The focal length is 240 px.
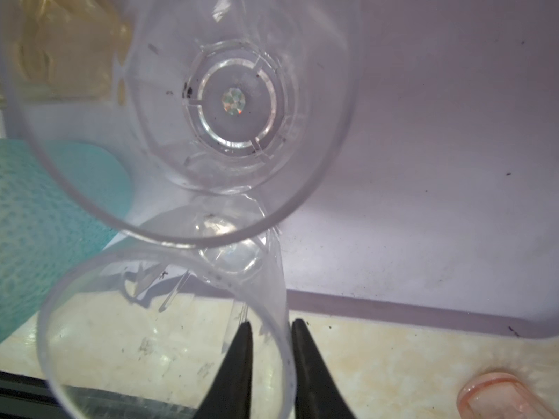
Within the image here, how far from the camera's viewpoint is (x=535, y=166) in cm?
14.6

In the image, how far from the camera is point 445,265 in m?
0.167

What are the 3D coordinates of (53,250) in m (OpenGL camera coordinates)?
(-0.089, -0.015, -0.090)

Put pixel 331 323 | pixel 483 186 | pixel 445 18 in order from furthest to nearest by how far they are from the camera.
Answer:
pixel 331 323 > pixel 483 186 > pixel 445 18

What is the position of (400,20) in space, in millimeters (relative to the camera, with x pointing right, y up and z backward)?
(64, 94, -123)

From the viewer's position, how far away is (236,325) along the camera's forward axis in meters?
0.146

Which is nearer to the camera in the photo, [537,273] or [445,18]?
[445,18]

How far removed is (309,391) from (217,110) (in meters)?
0.131

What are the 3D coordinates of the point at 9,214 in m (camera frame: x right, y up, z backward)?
(-0.090, -0.002, -0.075)

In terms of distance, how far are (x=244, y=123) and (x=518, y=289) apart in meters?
0.214

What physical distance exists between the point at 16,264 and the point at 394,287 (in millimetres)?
198

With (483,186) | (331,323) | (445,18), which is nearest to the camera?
(445,18)

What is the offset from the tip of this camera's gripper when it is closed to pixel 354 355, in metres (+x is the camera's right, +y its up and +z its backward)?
(0.064, -0.062, -0.098)

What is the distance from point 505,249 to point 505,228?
0.047 feet

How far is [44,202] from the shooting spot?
8.7cm

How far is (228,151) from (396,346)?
0.613 ft

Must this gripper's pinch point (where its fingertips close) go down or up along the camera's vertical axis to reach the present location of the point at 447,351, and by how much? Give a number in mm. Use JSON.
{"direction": "down", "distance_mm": 56}

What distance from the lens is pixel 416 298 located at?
6.87 inches

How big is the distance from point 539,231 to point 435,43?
0.432 feet

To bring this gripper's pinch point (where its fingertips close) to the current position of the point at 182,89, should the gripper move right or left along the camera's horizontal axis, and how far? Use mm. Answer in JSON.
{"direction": "left", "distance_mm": 52}

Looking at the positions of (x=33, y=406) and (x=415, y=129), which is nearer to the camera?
(x=415, y=129)

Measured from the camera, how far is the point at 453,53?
128 mm

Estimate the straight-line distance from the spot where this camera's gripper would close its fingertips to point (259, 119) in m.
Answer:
0.106

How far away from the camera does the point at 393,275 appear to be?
0.169 metres

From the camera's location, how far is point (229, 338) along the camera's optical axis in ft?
0.470

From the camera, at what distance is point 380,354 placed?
19.4cm
